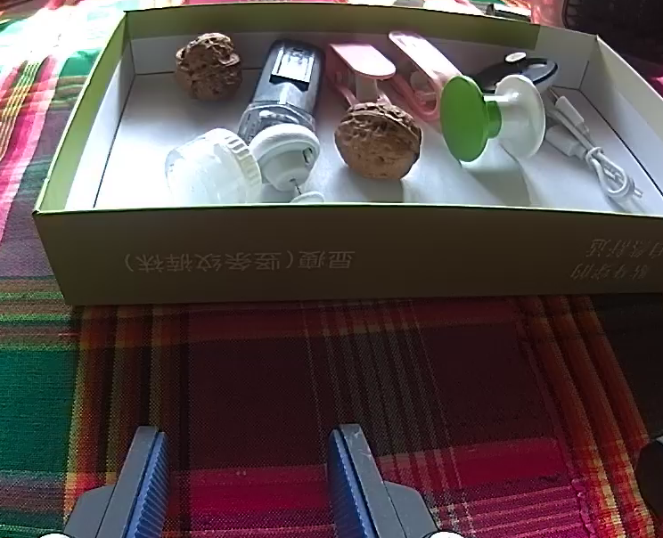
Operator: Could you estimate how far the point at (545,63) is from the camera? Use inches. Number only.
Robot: 9.4
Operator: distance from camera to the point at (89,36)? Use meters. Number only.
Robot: 0.275
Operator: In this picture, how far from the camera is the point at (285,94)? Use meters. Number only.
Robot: 0.191
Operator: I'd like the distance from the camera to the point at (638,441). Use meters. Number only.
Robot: 0.136
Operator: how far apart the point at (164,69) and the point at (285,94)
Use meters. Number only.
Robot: 0.084
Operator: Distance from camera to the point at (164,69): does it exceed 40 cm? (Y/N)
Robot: N
